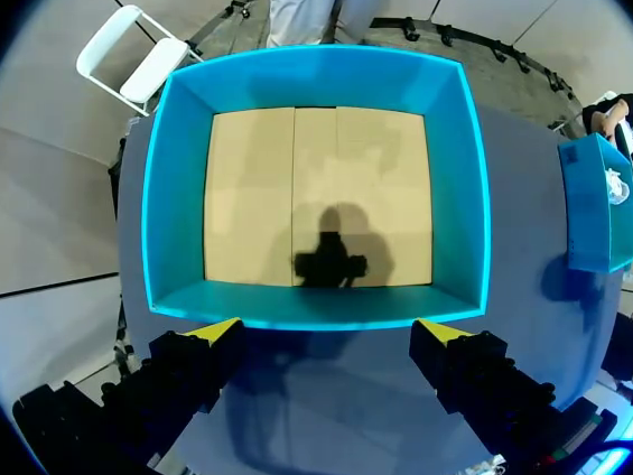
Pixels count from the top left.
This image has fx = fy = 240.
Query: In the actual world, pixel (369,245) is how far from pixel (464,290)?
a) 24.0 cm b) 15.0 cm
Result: b
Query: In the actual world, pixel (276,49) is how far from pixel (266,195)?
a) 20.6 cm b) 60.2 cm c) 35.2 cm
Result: a
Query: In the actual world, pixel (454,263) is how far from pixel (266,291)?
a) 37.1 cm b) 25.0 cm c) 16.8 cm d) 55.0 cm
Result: b
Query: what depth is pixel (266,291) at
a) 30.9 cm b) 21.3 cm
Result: a
